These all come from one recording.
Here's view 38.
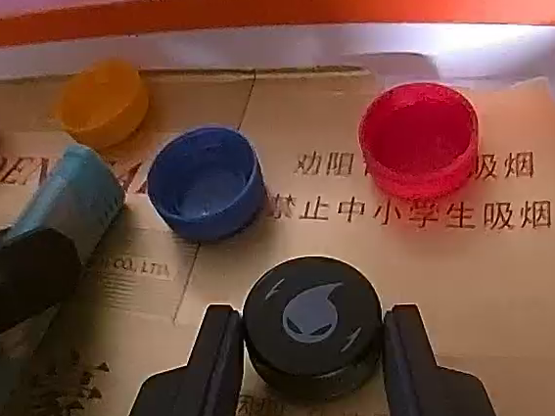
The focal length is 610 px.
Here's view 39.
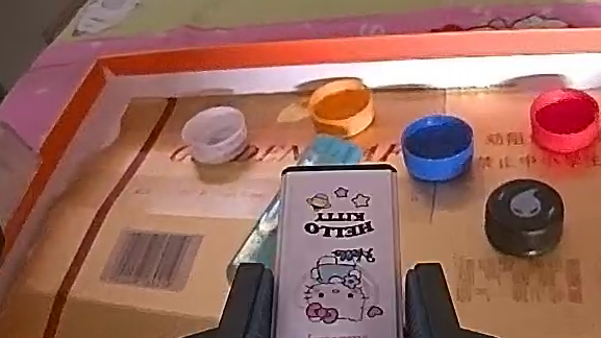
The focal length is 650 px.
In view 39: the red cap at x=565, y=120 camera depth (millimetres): 269
